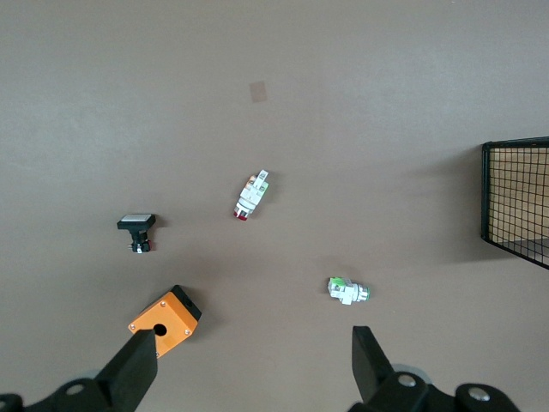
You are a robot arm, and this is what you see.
what's the real distance the spot at pixel (165, 299) to the spot at pixel (408, 96) About 0.485 meters apart.
How far does the camera sit from the spot at pixel (408, 96)? Depth: 0.503 meters.
Measure the straight-line distance from the spot at pixel (156, 75) to the spot at pixel (466, 70). I get 0.469 meters.
Tell me the distance from the viewpoint to the spot at pixel (156, 75). 0.506 meters.
